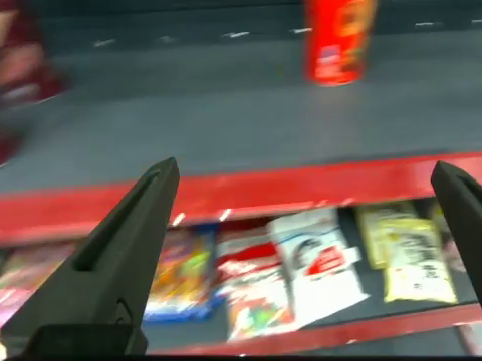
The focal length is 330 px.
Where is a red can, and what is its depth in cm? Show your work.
Pixel: (339, 18)
Opposite edges: (308, 43), (367, 43)
Size in pixels = 367 - 308 = 59 px
Real size ~ 6.9 cm
Depth = focal length * real size / size in pixels = 330 * 6.9 / 59 = 38.6 cm
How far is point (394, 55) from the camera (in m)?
0.475
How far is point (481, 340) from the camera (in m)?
0.997
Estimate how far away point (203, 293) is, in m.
0.623
